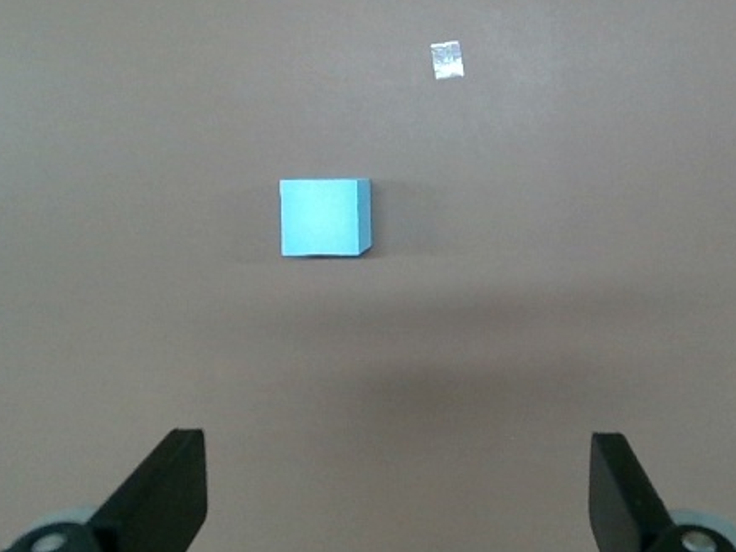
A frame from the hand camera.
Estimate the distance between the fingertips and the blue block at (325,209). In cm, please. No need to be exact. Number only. 35
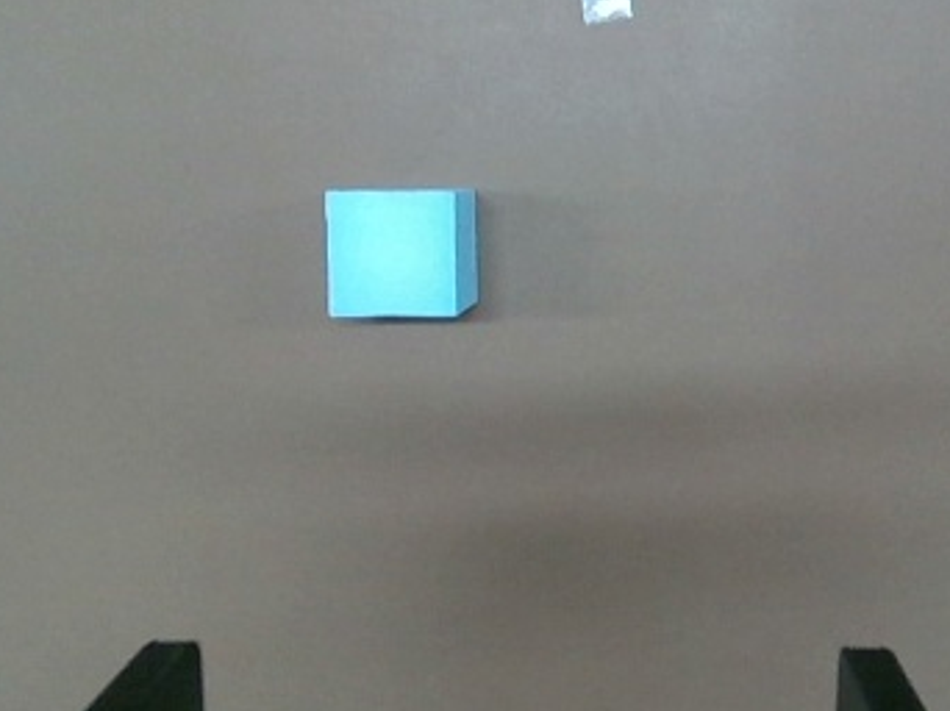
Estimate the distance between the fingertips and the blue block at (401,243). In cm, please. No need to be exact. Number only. 35
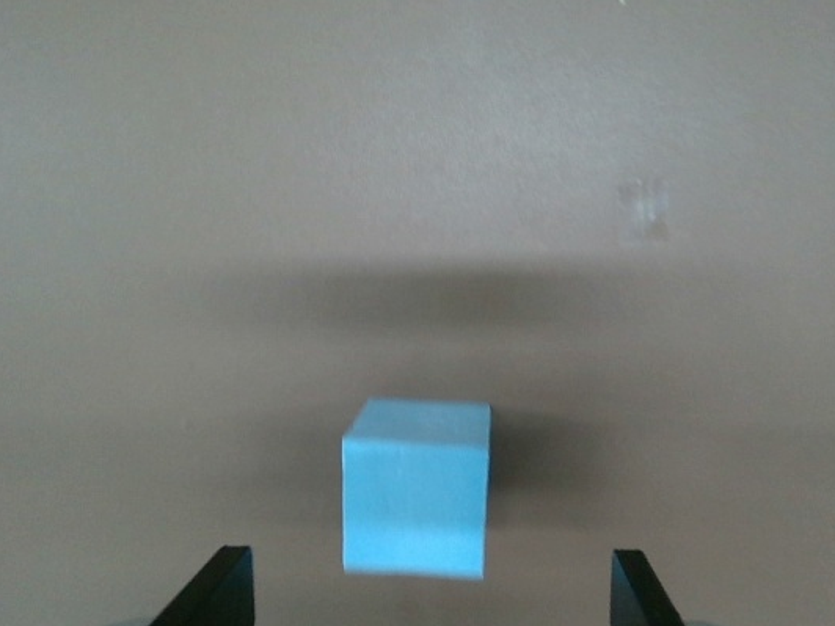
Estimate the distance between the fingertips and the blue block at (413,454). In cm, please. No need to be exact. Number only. 7
